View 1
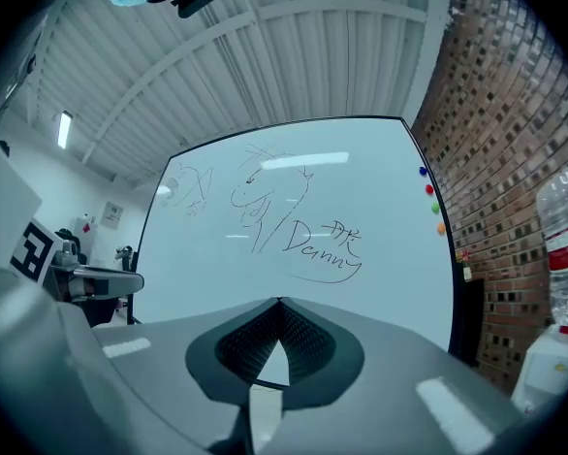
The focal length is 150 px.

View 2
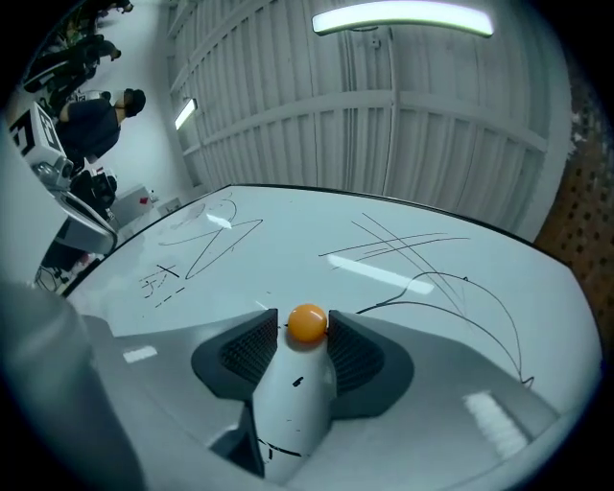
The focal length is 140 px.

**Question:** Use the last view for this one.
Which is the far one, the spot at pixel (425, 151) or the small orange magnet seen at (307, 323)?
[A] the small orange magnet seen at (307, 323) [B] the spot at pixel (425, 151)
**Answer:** B

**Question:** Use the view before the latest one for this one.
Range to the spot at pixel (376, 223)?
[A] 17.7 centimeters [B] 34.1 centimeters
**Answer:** B

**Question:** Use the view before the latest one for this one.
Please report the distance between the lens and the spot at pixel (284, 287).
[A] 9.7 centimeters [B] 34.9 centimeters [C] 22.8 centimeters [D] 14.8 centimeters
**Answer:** B

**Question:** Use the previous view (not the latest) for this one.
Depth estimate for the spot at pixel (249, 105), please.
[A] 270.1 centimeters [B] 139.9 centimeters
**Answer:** B

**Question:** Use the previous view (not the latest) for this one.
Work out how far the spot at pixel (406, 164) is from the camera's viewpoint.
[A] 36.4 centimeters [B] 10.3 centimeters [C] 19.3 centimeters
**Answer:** A

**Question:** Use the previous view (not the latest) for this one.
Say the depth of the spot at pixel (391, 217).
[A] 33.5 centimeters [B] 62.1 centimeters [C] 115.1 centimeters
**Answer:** A

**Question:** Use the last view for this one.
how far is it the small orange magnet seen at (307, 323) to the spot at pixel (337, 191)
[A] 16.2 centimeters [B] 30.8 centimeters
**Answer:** B

